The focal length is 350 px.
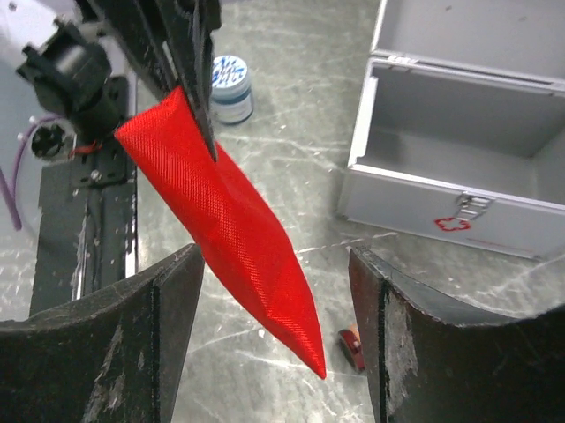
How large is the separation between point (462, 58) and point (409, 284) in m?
0.422

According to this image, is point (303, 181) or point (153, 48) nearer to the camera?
point (153, 48)

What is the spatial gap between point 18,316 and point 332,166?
0.414m

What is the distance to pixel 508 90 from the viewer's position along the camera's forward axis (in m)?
0.391

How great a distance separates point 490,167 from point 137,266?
0.475 m

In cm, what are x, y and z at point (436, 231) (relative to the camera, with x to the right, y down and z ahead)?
(17.3, 2.6, 40.6)

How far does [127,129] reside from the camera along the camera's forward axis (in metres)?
0.138

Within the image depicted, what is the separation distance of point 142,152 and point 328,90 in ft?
1.463

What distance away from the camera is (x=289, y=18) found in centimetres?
61.6

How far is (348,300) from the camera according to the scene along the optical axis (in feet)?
1.293

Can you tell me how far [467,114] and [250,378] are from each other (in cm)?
40.6

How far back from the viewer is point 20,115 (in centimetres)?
51.4

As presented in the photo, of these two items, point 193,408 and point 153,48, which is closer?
point 153,48

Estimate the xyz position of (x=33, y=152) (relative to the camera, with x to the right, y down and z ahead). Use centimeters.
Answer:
(-35.8, -8.0, 48.2)

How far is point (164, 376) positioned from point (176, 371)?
0.036ft

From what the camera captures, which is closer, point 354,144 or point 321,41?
point 354,144

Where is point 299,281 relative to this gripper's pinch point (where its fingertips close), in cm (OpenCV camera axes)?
(1.0, 3.1, 8.2)

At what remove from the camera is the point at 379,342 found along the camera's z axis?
0.328 feet

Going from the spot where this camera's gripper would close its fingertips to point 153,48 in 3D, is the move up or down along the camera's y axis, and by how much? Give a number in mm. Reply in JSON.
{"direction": "up", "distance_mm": 90}

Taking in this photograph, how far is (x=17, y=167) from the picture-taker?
0.472 metres

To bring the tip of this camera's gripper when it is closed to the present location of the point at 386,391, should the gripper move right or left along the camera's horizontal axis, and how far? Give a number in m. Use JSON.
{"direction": "right", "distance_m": 0.030}

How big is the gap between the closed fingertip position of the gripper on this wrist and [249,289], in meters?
0.047

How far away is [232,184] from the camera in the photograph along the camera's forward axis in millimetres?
192

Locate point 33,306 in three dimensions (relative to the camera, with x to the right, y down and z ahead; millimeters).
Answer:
(-290, 110, 389)

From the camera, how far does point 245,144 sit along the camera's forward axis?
0.493 m

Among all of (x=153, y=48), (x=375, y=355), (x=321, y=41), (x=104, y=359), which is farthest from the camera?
(x=321, y=41)

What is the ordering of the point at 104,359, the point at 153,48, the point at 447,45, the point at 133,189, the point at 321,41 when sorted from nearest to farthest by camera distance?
1. the point at 104,359
2. the point at 153,48
3. the point at 447,45
4. the point at 133,189
5. the point at 321,41
